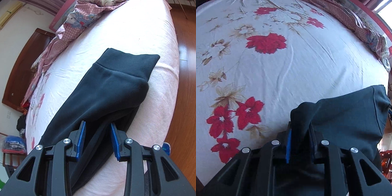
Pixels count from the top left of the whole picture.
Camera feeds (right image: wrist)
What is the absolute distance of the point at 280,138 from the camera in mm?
84

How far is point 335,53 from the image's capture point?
293 millimetres

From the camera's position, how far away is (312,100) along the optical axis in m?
0.196

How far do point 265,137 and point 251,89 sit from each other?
8.5 centimetres

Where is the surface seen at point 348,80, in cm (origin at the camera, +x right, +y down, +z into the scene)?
(17.3, -5.8, 26.9)

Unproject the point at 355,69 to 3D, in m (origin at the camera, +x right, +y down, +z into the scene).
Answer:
(0.241, -0.114, 0.314)

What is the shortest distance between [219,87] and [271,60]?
11.8 cm

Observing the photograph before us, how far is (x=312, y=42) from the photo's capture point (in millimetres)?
269

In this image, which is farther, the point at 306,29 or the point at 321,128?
the point at 306,29

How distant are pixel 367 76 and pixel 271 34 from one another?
431 millimetres

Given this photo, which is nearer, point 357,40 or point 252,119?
point 252,119

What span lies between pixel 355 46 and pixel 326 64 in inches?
14.41

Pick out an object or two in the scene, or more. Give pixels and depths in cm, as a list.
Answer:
- dark navy pants (347,116): 18.7 cm

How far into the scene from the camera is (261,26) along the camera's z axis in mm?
223

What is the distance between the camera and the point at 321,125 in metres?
0.162

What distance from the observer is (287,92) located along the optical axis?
0.182m

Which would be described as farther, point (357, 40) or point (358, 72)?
point (357, 40)

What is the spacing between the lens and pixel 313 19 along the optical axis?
35.4 cm
